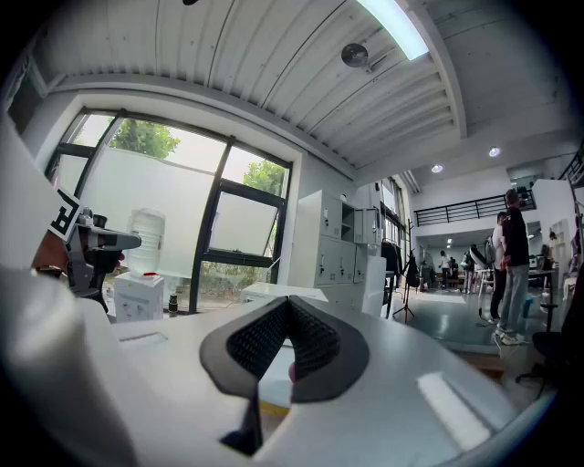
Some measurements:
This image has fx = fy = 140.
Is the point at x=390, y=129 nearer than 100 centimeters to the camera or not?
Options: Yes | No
No
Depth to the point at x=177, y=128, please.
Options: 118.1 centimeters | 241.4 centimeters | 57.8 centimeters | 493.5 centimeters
118.1 centimeters
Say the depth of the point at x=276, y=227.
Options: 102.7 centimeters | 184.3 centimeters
184.3 centimeters
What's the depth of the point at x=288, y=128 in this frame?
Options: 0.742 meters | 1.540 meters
1.540 meters
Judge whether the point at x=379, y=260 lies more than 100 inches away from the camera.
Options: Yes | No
No
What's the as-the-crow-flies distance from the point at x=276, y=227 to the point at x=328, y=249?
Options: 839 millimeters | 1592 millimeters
839 millimeters
